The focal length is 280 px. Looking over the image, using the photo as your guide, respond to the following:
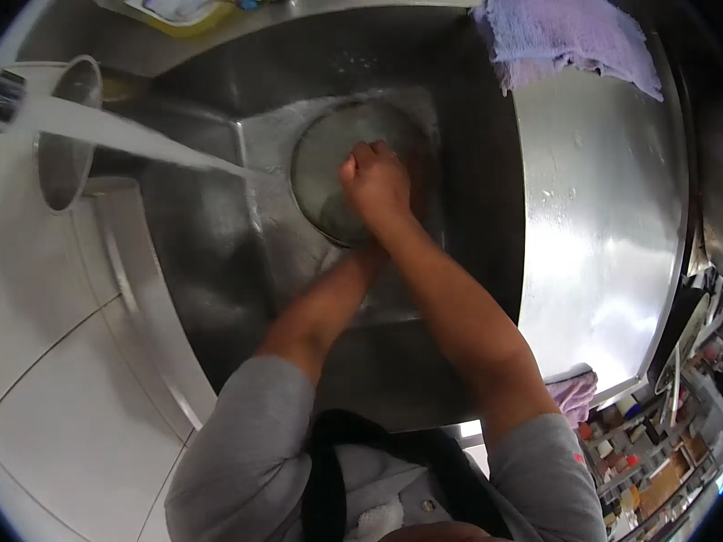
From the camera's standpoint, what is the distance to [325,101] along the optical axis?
0.460 m

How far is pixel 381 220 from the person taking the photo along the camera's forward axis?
32.4cm

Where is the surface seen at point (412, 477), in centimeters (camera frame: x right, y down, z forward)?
(4.2, 16.8, 17.7)

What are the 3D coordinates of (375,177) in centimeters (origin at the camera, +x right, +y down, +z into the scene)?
(1.7, -11.2, 32.0)

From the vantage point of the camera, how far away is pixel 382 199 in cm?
32.2

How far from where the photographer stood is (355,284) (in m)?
0.396

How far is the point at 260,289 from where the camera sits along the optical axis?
547 millimetres

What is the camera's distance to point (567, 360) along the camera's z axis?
305 millimetres

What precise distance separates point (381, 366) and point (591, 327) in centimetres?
46.2

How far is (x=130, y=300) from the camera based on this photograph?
27.9 cm

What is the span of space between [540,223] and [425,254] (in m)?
0.132

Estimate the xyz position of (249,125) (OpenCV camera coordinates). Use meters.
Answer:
(-0.225, -0.295, 0.473)

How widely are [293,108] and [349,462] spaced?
0.566 metres

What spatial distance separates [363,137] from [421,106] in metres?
0.129

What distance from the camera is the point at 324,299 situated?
340 mm

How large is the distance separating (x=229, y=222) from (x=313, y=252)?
221 mm

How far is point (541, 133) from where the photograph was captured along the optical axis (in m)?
0.204
